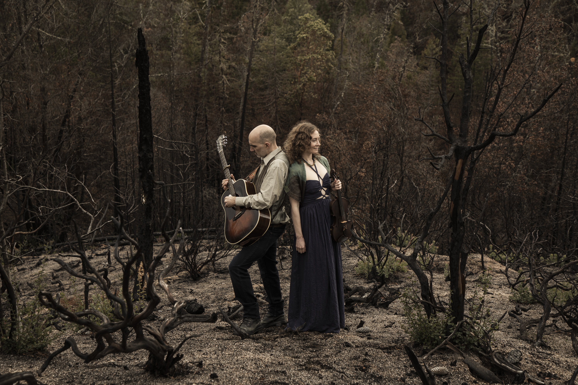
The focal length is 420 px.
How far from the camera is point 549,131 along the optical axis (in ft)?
59.5

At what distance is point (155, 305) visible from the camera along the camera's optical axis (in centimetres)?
221

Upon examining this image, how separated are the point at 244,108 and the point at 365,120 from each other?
7633mm

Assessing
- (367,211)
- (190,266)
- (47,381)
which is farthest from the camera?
(367,211)

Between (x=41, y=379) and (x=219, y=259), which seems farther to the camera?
(x=219, y=259)

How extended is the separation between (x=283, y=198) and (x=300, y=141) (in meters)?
0.53

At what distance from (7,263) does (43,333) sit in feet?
2.41

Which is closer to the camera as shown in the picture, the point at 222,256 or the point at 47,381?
the point at 47,381

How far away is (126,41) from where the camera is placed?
17.6 metres

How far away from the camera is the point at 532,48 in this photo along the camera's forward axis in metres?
18.5

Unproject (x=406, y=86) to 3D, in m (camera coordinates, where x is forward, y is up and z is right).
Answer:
(29.27, 7.43, 8.26)

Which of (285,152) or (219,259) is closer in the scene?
(285,152)

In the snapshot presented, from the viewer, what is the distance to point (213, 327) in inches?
155

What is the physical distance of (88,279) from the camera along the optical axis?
2.33m

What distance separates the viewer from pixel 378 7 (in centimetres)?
3984

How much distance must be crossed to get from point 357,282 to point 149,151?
345 cm

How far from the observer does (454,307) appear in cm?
306

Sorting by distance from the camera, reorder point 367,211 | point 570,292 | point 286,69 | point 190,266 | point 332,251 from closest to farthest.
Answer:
point 332,251, point 570,292, point 190,266, point 367,211, point 286,69

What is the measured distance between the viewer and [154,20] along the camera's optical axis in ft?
82.8

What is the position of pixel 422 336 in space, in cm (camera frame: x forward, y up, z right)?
(319, -110, 102)

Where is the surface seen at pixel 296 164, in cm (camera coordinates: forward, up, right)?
(369, 24, 6)

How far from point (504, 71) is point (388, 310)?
9.53 ft

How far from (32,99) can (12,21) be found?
196cm
